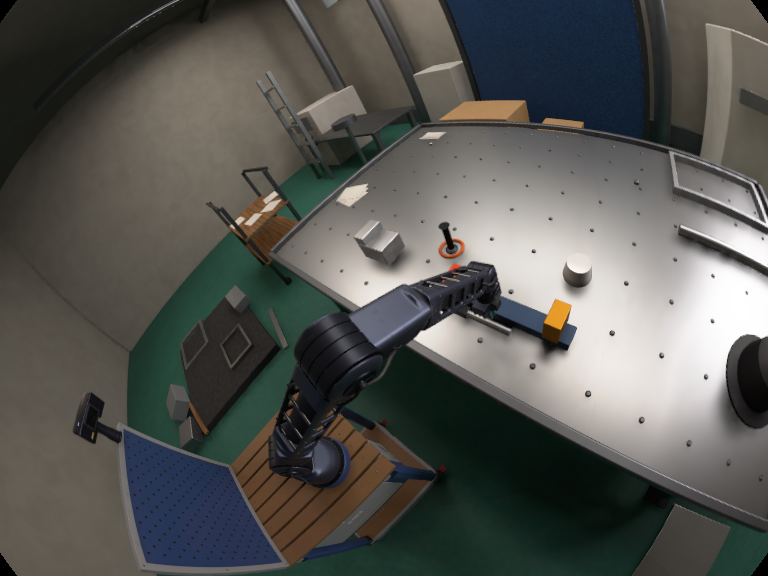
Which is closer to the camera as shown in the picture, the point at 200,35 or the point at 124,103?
the point at 124,103

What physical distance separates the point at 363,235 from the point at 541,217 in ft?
2.867

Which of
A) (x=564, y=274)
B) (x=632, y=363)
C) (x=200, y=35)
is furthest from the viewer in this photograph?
(x=200, y=35)

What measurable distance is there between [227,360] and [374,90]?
6046 millimetres

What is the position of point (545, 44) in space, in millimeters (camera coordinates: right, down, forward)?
(1888, -2846, 2009)

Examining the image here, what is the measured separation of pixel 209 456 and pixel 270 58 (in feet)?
24.471

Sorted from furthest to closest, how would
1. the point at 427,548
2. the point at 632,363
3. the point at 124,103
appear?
the point at 124,103 > the point at 427,548 > the point at 632,363

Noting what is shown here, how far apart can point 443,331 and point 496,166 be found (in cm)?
118.2

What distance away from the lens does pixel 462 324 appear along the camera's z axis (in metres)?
1.008

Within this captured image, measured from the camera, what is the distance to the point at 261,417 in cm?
214.2

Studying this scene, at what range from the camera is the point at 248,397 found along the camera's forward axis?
2.347m

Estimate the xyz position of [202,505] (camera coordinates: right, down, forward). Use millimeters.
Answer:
(-634, 760, 626)

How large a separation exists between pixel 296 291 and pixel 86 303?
5419 mm

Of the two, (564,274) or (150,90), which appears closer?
(564,274)

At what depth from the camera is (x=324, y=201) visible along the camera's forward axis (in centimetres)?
210.5

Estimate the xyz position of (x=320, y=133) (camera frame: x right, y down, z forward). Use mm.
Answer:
(-1201, -2922, 4678)

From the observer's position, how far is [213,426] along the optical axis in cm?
224.3

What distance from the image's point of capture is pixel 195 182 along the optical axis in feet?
15.492

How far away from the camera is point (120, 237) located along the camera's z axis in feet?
12.769

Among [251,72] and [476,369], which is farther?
[251,72]

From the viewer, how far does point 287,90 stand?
5.233 m

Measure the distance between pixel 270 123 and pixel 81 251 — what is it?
5.097 m

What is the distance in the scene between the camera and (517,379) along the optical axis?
0.794m
